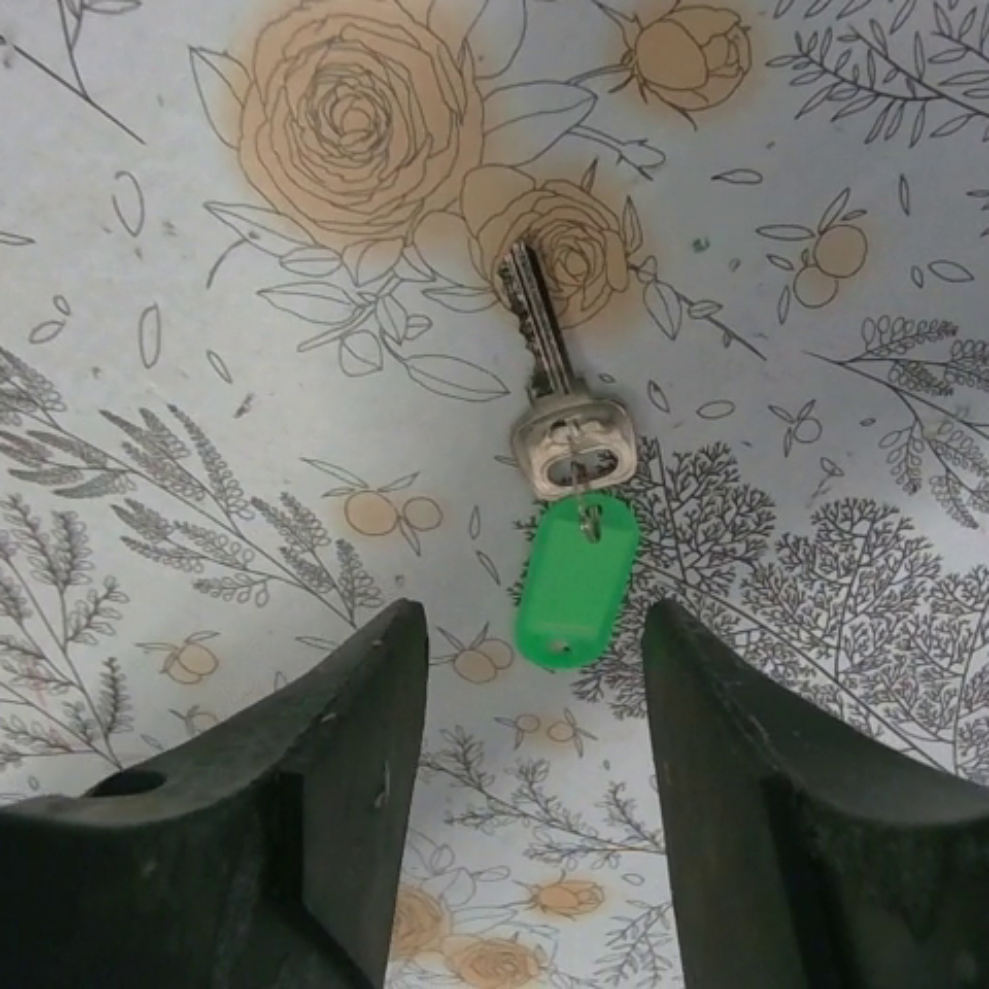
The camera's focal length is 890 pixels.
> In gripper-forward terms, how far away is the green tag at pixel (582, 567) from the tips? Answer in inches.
1.2 in.
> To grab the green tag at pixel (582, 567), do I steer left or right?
Right.
